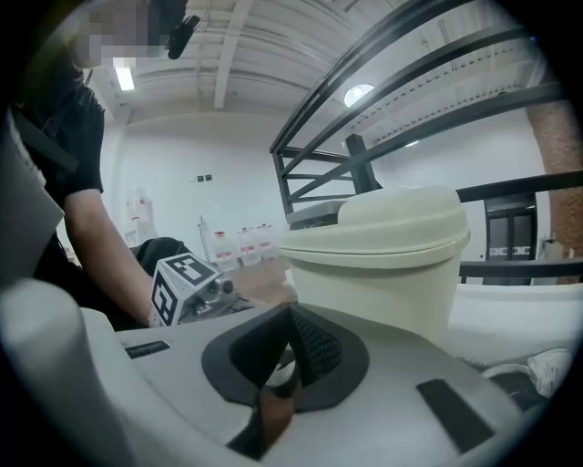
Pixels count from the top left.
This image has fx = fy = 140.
I want to know how far the spot at (230, 232) is from the camera. (Unit: metres) Digits only.
2.06

I want to know how far the spot at (307, 134) is from the camera. (Unit: metres) Digits only.
2.87

I want to know how far the spot at (395, 148) is from the camera. (Unit: metres) Digits only.
0.32

I want to know how far the spot at (291, 181) is from the camera. (Unit: metres) Digits only.
2.59

I want to know how far the spot at (192, 134) is from the camera. (Unit: metres) Digits only.
1.82

I want to know how far the spot at (190, 230) is from the camera. (Unit: metres) Digits only.
1.82

what depth is the spot at (218, 186) at
(Unit: metres) Digits only.
2.03

